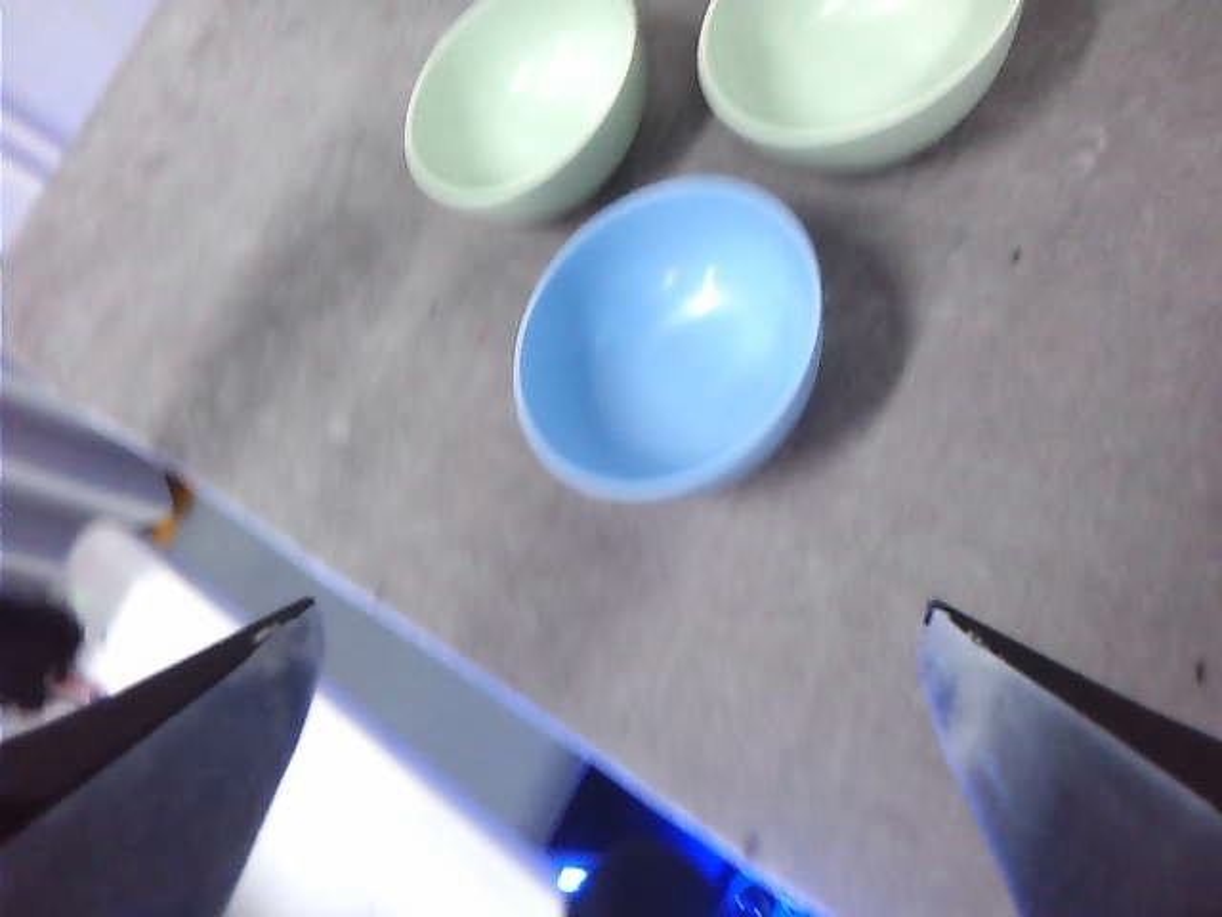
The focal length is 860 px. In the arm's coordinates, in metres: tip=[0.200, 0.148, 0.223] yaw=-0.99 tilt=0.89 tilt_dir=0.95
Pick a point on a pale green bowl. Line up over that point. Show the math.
Pale green bowl: pixel (527, 96)
Where the gripper would land: (864, 765)
Error right in the image ≈ -0.142 m
Error up in the image ≈ 0.359 m
Image right, in the arm's axes = (cos(yaw), sin(yaw)) = (cos(-0.99), sin(-0.99)) = (0.549, -0.836)
Image up, in the arm's axes = (-sin(yaw), cos(yaw)) = (0.836, 0.549)
Move = error right × image right + error up × image up = -0.142 × (0.549, -0.836) + 0.359 × (0.836, 0.549) = (0.222, 0.316) m
New position = tip + move = (0.200, 0.148) + (0.222, 0.316) = (0.422, 0.464) m
Distance to move = √(0.222² + 0.316²) = 0.386 m
Lined up to begin with (within 0.02 m)? 0.386 ≥ 0.02, so no
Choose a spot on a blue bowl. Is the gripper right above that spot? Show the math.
Blue bowl: pixel (673, 329)
Where the gripper would land: (864, 765)
Error right in the image ≈ -0.064 m
Error up in the image ≈ 0.194 m
Image right, in the arm's axes = (cos(yaw), sin(yaw)) = (cos(-0.99), sin(-0.99)) = (0.549, -0.836)
Image up, in the arm's axes = (-sin(yaw), cos(yaw)) = (0.836, 0.549)
Move = error right × image right + error up × image up = -0.064 × (0.549, -0.836) + 0.194 × (0.836, 0.549) = (0.127, 0.160) m
New position = tip + move = (0.200, 0.148) + (0.127, 0.160) = (0.327, 0.308) m
Distance to move = √(0.127² + 0.160²) = 0.204 m
Lined up (within 0.02 m)? 0.204 ≥ 0.02, so no
